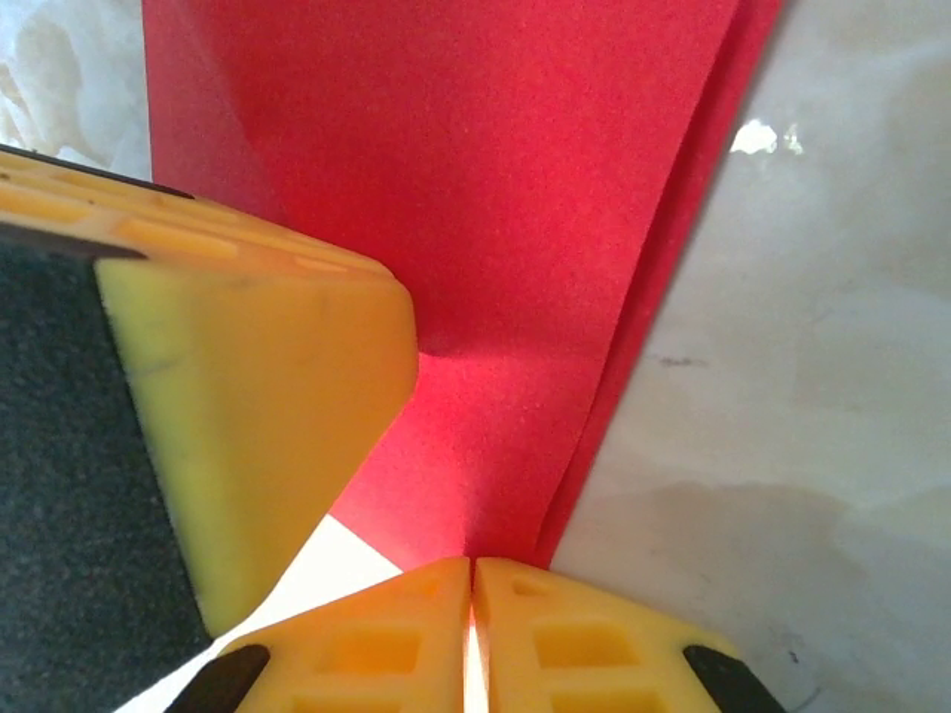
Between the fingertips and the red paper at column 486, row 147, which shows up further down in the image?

the fingertips

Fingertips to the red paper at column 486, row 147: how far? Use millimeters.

about 65 mm

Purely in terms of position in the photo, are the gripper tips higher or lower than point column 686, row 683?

higher

